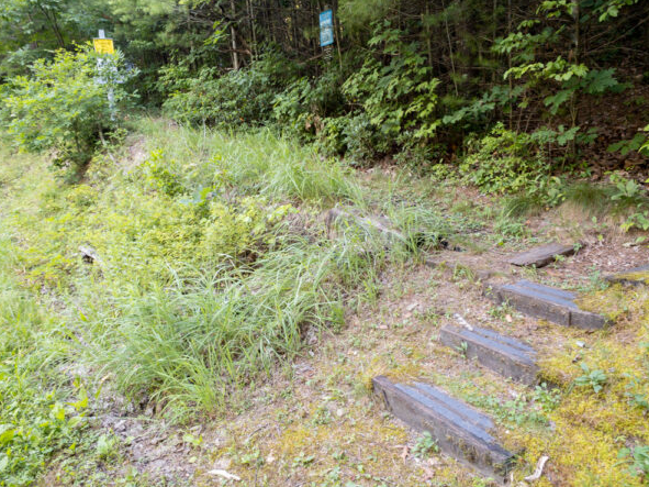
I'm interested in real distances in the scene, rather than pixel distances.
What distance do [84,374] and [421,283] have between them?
2508 mm

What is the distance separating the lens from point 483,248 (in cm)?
327

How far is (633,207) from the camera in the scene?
10.4 ft

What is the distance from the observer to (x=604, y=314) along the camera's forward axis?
2142 mm

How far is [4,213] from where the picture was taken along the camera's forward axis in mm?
7325

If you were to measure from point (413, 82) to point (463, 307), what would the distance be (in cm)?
352

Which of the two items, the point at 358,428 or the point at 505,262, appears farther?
the point at 505,262

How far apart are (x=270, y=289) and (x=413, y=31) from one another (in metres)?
4.48

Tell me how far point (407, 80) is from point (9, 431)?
16.5 feet

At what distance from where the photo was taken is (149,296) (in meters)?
3.00

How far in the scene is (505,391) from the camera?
77.5 inches

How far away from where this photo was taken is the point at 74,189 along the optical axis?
700 centimetres

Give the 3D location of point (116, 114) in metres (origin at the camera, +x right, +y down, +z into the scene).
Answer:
(-4.27, -2.64, 8.31)

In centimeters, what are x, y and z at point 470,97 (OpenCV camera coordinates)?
(190, -190, 526)

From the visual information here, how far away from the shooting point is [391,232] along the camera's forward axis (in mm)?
3416

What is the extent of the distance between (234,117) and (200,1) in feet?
7.67

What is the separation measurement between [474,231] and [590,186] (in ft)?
3.53

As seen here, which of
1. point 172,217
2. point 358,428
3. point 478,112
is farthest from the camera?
point 478,112

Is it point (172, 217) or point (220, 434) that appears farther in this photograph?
point (172, 217)

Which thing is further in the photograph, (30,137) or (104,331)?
(30,137)

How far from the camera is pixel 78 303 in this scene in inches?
144

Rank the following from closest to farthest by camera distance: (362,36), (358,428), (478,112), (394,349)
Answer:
(358,428)
(394,349)
(478,112)
(362,36)

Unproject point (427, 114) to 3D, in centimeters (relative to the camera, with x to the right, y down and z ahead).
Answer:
(127, -158, 498)
